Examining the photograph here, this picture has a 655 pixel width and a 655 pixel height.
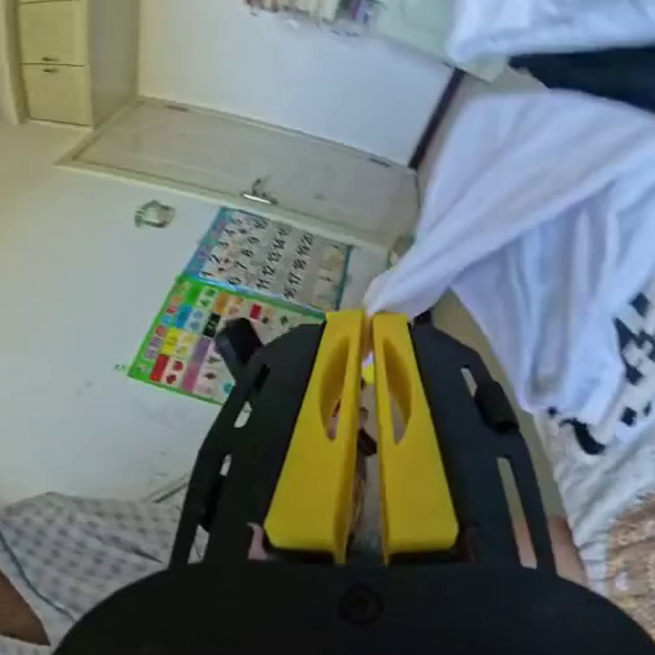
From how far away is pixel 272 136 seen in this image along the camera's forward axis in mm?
2240

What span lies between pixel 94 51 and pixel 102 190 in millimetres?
875

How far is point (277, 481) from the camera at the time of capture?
6.9 centimetres

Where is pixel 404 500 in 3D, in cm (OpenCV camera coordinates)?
(1.4, 3.2, 6.3)

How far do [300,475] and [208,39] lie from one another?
2695mm

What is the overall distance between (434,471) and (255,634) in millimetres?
44

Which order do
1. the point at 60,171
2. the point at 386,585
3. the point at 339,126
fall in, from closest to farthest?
the point at 386,585 < the point at 60,171 < the point at 339,126

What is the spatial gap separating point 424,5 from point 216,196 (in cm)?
138.2

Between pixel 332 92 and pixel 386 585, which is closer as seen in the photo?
pixel 386 585

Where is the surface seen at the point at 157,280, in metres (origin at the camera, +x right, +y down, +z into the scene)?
(-0.755, -0.204, 1.543)

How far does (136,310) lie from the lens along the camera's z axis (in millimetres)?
1453

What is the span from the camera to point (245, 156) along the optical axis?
2.084 m

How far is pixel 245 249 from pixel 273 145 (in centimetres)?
89.3

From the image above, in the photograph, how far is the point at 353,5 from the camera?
1.355 metres

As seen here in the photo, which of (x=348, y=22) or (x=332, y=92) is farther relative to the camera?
(x=332, y=92)

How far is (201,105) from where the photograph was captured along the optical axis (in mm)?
2298

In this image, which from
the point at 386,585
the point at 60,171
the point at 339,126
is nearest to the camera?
the point at 386,585

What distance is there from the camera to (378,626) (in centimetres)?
4.2

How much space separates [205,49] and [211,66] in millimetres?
127

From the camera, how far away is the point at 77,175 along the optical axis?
5.696 ft

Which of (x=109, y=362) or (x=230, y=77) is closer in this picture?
(x=109, y=362)

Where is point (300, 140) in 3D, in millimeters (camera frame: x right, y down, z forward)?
(-205, -1242, 2284)

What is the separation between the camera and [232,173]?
1977 mm
